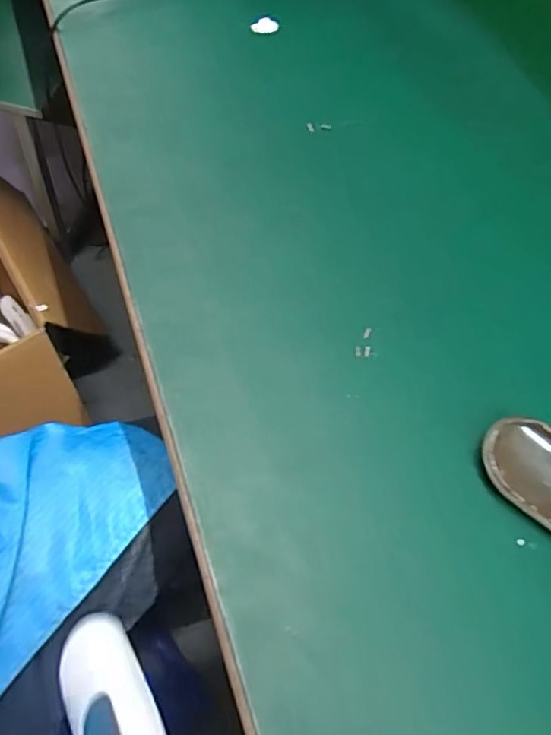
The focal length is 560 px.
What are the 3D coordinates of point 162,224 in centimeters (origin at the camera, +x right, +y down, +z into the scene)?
(-8.1, -10.2, 38.2)

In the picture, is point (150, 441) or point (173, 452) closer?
point (173, 452)

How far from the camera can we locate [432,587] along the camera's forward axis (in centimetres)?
32.2

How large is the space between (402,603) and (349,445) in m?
0.082

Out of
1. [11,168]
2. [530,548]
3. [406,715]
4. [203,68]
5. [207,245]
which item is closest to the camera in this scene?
[406,715]

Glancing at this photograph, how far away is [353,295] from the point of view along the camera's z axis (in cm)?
38.8

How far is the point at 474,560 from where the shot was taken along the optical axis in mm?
331

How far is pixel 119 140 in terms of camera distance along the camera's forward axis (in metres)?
0.402

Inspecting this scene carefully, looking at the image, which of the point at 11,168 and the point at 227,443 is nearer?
the point at 227,443

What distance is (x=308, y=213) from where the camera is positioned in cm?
40.7

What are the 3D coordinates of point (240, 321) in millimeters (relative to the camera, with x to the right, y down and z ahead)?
(-25, -32, 369)

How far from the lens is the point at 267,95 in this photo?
46.0 centimetres

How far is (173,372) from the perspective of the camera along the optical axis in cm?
35.0

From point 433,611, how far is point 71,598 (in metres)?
0.255

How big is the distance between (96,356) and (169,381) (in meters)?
0.848

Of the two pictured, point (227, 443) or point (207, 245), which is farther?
point (207, 245)

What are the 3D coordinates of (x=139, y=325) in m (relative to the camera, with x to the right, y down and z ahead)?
(-0.090, -0.028, 0.356)

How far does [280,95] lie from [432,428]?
0.298m

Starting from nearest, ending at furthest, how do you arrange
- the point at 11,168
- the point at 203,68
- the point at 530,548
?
the point at 530,548
the point at 203,68
the point at 11,168

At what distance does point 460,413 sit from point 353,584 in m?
0.120

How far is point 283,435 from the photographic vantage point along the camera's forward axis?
1.137ft

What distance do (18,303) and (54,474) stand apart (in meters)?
0.763

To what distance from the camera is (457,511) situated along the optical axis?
0.341 metres
